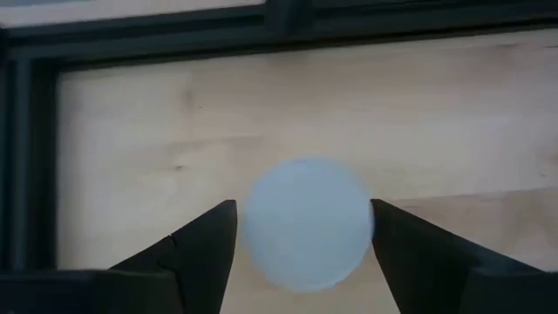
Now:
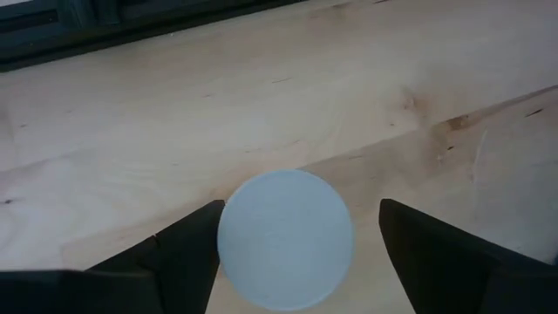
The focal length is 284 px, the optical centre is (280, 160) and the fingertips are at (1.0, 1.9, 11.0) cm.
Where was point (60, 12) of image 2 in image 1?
[266, 18]
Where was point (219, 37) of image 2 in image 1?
[382, 58]
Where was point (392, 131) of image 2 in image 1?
[541, 181]
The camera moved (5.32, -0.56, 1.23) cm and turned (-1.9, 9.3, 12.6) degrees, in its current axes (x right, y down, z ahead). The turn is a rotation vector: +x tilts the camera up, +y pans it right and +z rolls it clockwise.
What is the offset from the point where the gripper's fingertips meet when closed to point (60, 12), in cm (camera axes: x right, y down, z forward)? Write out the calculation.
Match in image 1: (266, 18)
Lens distortion: small
With the camera's turn undone = (266, 18) rotated by (1.9, -9.3, -12.6) degrees = (185, 13)
Shift in x = 185 - 60 = 125 px
Pixels from centre = 185 - 280 = -95 px
Depth = (focal length × move right - pixels from centre × move ahead) / shift = (284 × 5.32 - (-95) × 1.23) / 125 = (1510.88 - (-116.85)) / 125 = 1627.73 / 125 = 13.0 cm
Right of the camera ≈ -10.2 cm
Down from the camera ≈ -6.9 cm
From the fingertips = (right, down, depth) - fingertips = (-10.2, -6.9, 13.0) - (1.0, 1.9, 11.0) = (-11.2, -8.8, 2.0) cm
Would closing now pinch that exact spot? no
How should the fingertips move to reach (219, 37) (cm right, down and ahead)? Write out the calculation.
Match in image 1: (382, 58)
Lens distortion: small
With the camera's turn undone = (382, 58) rotated by (1.9, -9.3, -12.6) degrees = (309, 37)
Shift in x = 309 - 219 = 90 px
Pixels from centre = 309 - 280 = 29 px
Depth = (focal length × move right - pixels from centre × move ahead) / shift = (284 × 5.32 - 29 × 1.23) / 90 = (1510.88 - 35.67) / 90 = 1475.21 / 90 = 16.4 cm
Right of the camera = (x - centre x) × depth / focal length = (219 - 280) × 16.4 / 284 = -3.5 cm
Down from the camera = (y - centre y) × depth / focal length = (37 - 160) × 16.4 / 284 = -7.1 cm
From the fingertips = (right, down, depth) - fingertips = (-3.5, -7.1, 16.4) - (1.0, 1.9, 11.0) = (-4.5, -9.0, 5.4) cm
Would closing now pinch that exact spot? no
